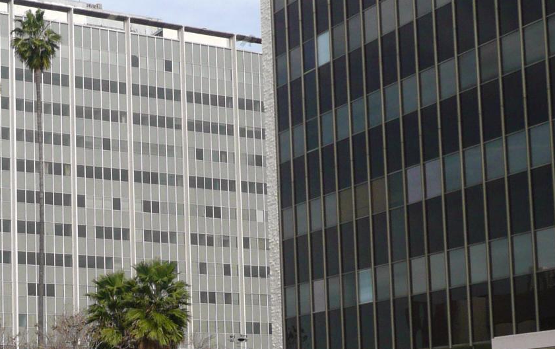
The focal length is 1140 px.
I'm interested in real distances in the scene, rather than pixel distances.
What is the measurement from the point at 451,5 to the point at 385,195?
27.3 feet

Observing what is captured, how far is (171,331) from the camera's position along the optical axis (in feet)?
173

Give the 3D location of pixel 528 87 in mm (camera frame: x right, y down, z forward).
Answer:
(8998, -3116, 42171)

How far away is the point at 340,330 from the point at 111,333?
34.6 ft

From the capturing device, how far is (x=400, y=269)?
47468mm

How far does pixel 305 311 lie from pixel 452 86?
1324 centimetres

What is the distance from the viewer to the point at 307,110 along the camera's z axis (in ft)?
177

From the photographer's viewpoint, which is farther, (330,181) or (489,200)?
(330,181)

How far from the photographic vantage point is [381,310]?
48232 mm

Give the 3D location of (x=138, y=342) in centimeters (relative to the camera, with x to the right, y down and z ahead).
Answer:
(-645, 778, 5230)

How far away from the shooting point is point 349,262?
50.3 m

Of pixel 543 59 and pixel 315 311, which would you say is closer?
pixel 543 59

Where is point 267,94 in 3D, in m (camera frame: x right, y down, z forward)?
(-0.51, -3.97, 57.12)

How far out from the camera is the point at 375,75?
4994 cm

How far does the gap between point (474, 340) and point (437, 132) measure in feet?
27.4

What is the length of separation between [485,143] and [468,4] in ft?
18.6

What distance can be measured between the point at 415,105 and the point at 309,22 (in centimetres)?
932

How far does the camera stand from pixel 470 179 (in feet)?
146

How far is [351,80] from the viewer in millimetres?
51267

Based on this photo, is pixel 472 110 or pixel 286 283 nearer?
pixel 472 110

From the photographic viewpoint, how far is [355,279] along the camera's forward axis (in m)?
49.9
